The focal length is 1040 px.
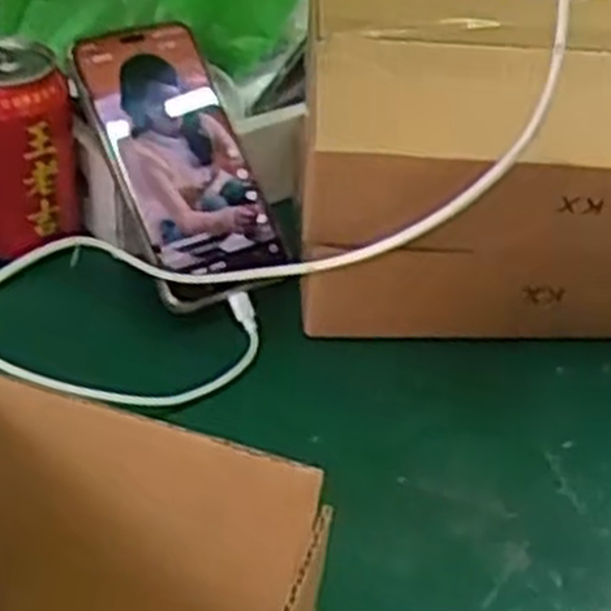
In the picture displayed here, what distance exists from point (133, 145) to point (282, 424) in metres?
0.175

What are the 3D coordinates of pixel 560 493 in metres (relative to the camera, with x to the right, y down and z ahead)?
(0.120, 0.088, 0.491)

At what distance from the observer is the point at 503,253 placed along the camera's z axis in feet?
1.731

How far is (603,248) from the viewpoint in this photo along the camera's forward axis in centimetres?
52.3

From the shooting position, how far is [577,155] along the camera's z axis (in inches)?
18.92

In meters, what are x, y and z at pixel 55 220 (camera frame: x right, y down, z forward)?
(-0.142, -0.048, 0.588)

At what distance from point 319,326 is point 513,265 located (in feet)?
0.362

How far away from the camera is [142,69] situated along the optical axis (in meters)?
0.579

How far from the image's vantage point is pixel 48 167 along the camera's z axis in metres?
0.564

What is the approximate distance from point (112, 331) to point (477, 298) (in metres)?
0.205

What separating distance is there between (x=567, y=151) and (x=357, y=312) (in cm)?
14.5

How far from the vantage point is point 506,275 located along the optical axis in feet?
1.775

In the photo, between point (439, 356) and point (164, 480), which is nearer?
point (164, 480)

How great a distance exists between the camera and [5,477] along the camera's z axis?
1.194ft

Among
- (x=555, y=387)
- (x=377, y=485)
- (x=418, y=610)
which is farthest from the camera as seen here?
(x=555, y=387)

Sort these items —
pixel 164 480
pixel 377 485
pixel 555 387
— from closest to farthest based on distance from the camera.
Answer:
1. pixel 164 480
2. pixel 377 485
3. pixel 555 387

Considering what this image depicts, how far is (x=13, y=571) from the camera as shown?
15.56 inches

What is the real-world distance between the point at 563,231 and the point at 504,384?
92 mm

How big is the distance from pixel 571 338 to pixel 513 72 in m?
0.160

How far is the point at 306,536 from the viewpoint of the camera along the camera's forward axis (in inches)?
12.97

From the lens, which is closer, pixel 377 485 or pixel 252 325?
pixel 377 485

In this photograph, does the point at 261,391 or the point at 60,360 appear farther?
the point at 60,360

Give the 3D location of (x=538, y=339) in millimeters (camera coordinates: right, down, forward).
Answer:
(129, 19, 577)
